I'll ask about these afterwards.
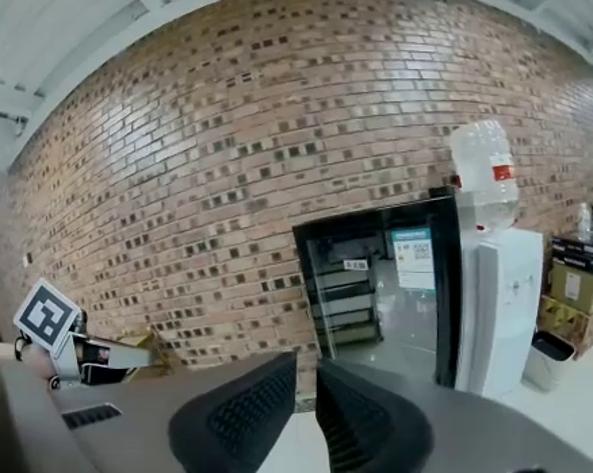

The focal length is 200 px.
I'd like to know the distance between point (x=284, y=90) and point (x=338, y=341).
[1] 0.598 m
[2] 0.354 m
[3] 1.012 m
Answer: 3
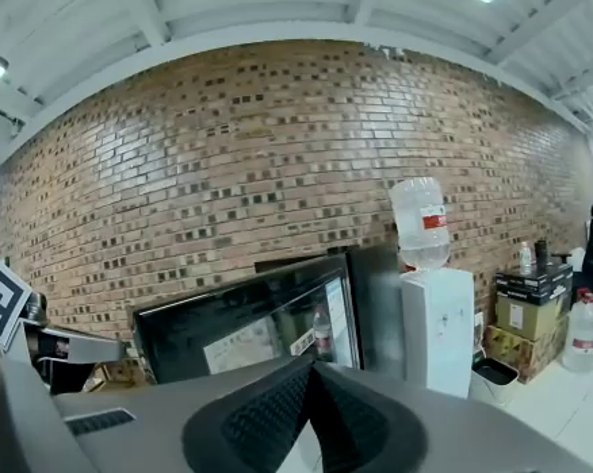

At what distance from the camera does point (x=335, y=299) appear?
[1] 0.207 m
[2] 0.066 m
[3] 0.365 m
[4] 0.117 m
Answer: 3
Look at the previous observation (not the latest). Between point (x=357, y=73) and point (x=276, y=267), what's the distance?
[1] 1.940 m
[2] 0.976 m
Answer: 2
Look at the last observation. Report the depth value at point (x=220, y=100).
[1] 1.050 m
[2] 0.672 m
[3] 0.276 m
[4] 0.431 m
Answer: 1
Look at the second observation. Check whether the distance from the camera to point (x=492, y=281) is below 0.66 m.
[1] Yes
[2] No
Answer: 2
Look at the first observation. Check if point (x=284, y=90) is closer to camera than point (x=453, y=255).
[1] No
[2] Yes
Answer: 1
